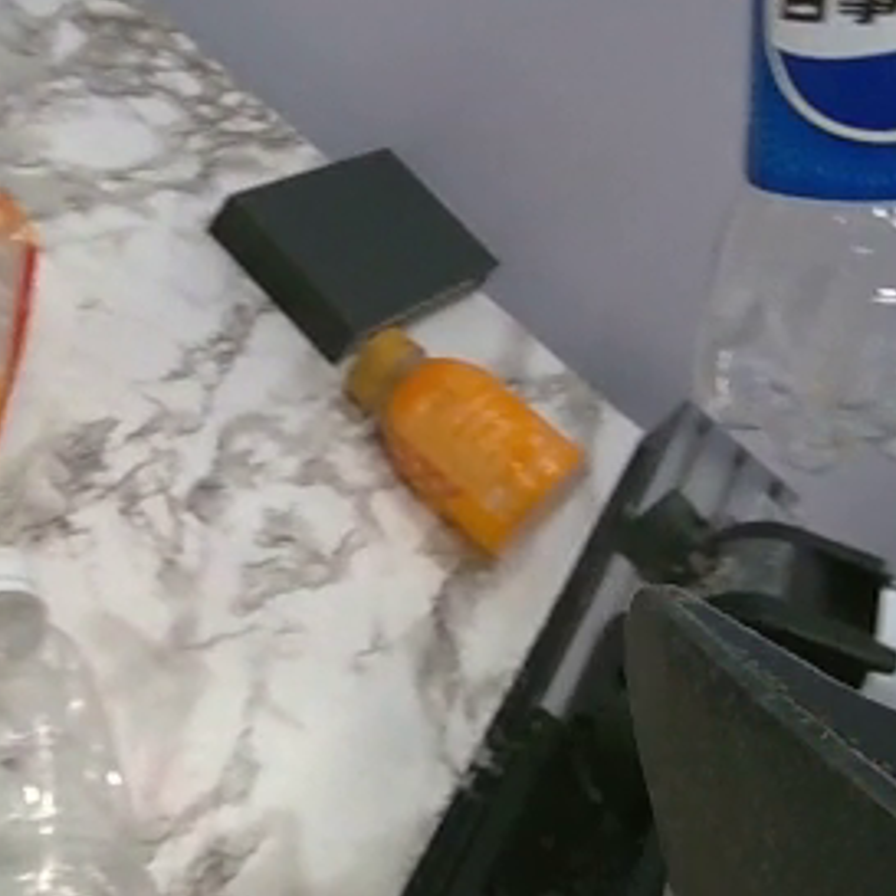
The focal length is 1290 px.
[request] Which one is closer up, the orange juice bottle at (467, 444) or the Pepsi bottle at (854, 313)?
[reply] The nearer one is the Pepsi bottle.
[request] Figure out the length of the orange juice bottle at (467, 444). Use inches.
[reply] 4.6 inches.
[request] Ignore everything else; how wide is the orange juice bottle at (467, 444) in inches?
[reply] I'd say 2.6 inches.
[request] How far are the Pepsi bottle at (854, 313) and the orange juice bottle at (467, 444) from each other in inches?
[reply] Straight line: 13.3 inches.
